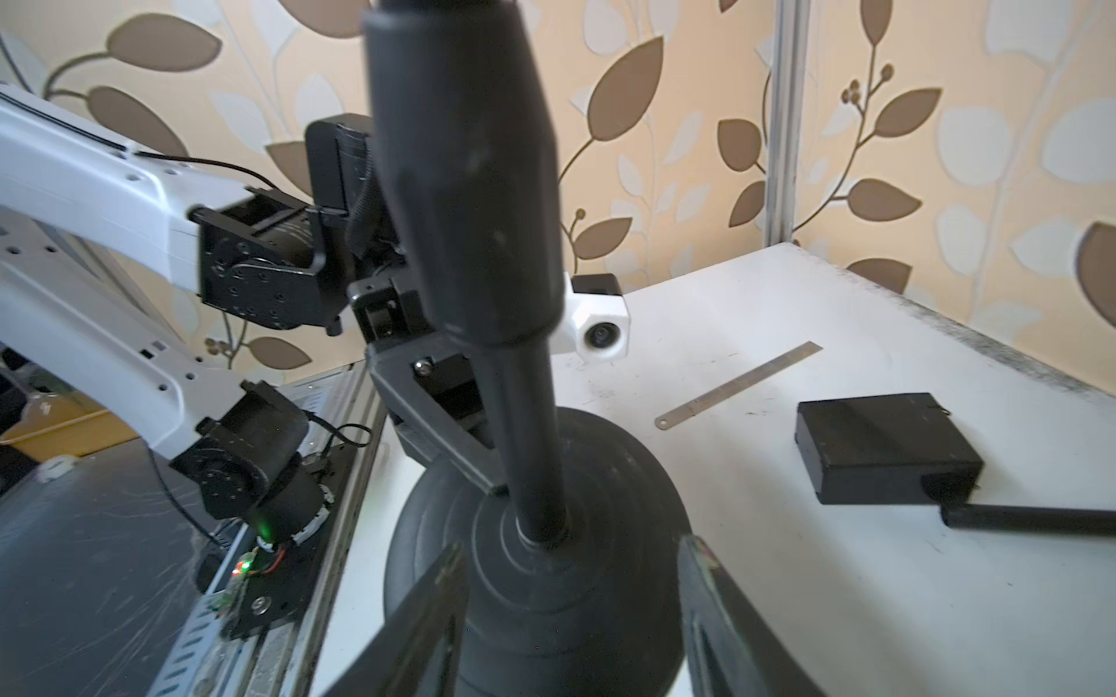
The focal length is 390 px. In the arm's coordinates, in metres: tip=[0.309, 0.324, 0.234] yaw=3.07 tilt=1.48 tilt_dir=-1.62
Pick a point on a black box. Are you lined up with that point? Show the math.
Black box: at (885, 448)
Where the gripper would land, going straight down: (599, 650)
Error right in the image ≈ 0.207 m
Error up in the image ≈ 0.160 m
Image right, in the arm's axes = (cos(yaw), sin(yaw)) = (cos(3.07), sin(3.07)) = (-0.997, 0.072)
Image up, in the arm's axes = (-sin(yaw), cos(yaw)) = (-0.072, -0.997)
Move = error right · image right + error up · image up = 0.207 · (-0.997, 0.072) + 0.160 · (-0.072, -0.997) = (-0.218, -0.145) m
Target = tip + move = (0.309, 0.324) + (-0.218, -0.145) = (0.091, 0.179) m
Length of the move = √((-0.218)² + (-0.145)²) = 0.262 m
Lined up (within 0.02 m)? 0.262 ≥ 0.02, so no
